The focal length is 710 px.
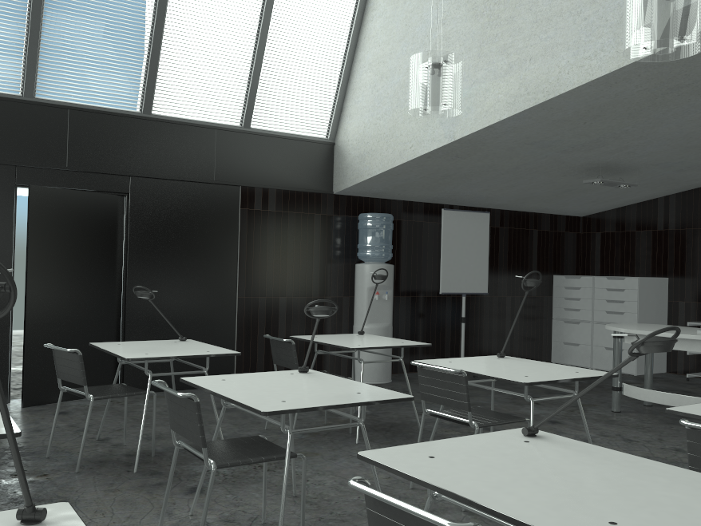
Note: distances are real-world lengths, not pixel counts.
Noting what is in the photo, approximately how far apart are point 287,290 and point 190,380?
158 inches

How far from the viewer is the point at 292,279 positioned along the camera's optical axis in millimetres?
7306

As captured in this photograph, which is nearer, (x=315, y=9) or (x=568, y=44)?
(x=568, y=44)

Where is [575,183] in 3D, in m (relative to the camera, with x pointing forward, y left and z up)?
(7.80, -2.48, 0.87)

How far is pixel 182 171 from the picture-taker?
6.67 meters

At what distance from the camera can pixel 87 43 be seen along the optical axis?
607 centimetres

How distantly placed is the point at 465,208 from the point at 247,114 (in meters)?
3.00

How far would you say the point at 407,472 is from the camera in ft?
6.05

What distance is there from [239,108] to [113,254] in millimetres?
1860

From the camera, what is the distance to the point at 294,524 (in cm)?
329

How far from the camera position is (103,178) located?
6299mm

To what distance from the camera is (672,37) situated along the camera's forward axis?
318 centimetres

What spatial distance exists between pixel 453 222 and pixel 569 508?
6.50 metres

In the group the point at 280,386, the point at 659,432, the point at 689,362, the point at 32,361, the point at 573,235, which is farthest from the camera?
the point at 573,235

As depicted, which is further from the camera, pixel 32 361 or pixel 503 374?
pixel 32 361

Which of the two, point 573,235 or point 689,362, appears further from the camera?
point 573,235

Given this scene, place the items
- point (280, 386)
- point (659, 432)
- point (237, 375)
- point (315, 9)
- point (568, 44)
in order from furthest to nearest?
point (315, 9) → point (659, 432) → point (568, 44) → point (237, 375) → point (280, 386)

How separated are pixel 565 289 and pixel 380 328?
3.14 metres

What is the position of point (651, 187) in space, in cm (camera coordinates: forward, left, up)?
(819, -350, 88)

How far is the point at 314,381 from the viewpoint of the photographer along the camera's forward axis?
3.28 m

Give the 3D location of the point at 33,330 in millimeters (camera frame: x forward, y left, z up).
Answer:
(5791, 2579, -546)

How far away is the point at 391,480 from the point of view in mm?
3977

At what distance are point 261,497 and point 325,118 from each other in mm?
4728
